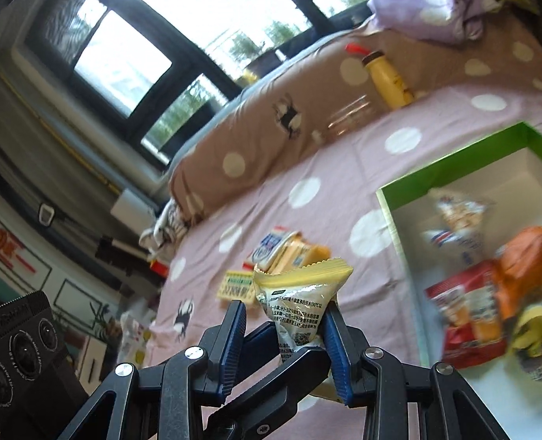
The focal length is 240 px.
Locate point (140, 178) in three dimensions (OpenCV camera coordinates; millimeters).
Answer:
(-800, -270, 1324)

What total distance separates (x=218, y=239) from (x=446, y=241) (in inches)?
19.28

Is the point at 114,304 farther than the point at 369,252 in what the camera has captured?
Yes

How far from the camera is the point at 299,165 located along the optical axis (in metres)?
0.55

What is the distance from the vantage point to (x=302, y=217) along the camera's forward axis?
0.41 meters

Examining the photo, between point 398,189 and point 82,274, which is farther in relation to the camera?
point 82,274

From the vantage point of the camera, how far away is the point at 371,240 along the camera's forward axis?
28.4 centimetres

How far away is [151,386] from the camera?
0.06 metres

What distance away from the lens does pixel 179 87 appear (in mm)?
1107

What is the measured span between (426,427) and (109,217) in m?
1.70

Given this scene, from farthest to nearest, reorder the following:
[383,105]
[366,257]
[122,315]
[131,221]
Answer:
[131,221] > [122,315] > [383,105] > [366,257]

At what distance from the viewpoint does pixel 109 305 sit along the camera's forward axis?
6.402 ft

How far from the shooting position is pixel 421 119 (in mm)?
357

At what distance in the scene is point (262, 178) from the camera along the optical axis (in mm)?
671

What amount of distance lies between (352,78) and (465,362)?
1.894 ft

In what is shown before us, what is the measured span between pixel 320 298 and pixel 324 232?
257 millimetres

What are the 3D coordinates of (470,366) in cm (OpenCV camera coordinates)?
(15.6, 11.0, 11.4)
